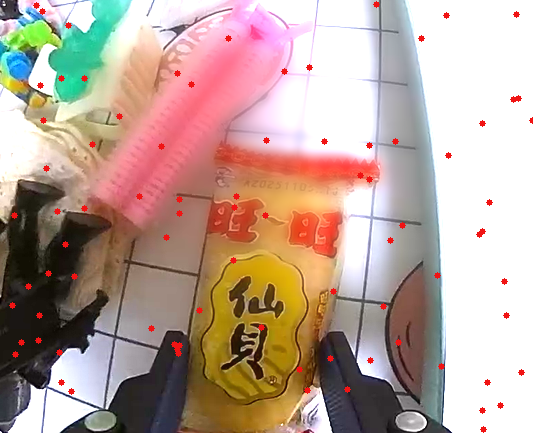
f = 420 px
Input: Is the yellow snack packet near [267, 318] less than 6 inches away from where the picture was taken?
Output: Yes
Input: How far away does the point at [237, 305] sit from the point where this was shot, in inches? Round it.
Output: 4 inches
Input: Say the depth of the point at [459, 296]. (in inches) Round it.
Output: 5 inches
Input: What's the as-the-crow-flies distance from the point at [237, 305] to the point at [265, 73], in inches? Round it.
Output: 4 inches
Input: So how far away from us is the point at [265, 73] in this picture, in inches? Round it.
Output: 6 inches
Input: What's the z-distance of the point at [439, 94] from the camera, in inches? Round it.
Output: 6 inches
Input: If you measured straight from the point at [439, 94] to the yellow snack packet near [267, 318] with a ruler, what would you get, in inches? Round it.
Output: 4 inches
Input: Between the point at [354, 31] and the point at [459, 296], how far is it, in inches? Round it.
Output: 5 inches
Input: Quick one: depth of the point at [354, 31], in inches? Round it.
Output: 7 inches
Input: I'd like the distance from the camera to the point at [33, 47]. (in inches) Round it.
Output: 6 inches
